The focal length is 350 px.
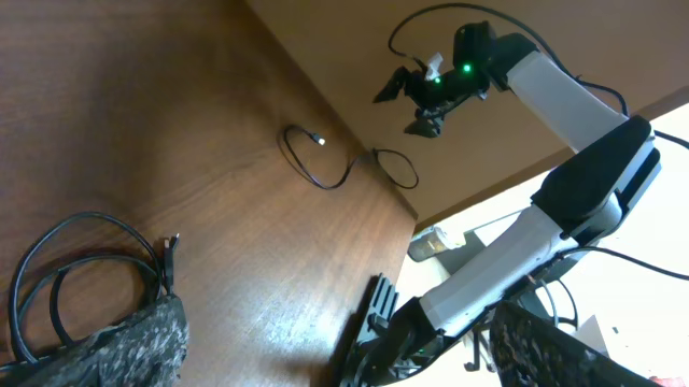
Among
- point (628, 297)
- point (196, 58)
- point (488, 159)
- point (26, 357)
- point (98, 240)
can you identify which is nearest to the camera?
point (26, 357)

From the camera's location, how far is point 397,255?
822mm

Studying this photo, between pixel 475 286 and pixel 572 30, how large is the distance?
0.59 metres

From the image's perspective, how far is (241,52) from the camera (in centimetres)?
77.3

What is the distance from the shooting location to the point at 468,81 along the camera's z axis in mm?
558

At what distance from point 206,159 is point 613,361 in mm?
557

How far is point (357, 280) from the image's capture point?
66.8 cm

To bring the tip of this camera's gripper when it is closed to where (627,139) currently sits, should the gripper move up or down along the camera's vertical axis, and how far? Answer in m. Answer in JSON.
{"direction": "up", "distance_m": 0.090}

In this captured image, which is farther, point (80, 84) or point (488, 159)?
point (488, 159)

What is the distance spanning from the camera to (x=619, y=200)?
0.39 meters

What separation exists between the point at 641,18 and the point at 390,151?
0.57 metres

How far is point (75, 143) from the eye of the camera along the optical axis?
0.41 m

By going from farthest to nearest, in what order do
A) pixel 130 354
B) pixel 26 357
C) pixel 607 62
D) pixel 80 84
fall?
pixel 607 62
pixel 80 84
pixel 26 357
pixel 130 354

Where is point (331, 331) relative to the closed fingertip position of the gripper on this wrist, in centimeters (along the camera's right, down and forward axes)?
(-2.2, 18.5, 45.8)

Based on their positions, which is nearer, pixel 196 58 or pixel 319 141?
pixel 196 58

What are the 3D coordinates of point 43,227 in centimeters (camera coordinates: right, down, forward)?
(-30.4, 3.3, 34.8)

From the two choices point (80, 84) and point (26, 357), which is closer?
point (26, 357)

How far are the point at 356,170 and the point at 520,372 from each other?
0.81 m

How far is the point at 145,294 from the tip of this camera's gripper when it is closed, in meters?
0.37

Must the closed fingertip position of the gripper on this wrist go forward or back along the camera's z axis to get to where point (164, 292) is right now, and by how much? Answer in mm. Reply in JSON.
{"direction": "forward", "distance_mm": 306}

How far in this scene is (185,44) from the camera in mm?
650

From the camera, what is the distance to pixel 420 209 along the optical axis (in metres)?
1.00

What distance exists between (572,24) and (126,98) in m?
0.81

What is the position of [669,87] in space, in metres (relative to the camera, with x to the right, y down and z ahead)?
(0.631, -0.208, 0.675)

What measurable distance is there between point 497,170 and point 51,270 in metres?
0.87

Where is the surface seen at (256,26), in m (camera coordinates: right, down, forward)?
(-0.225, -0.428, 0.885)

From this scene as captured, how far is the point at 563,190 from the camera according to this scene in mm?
381
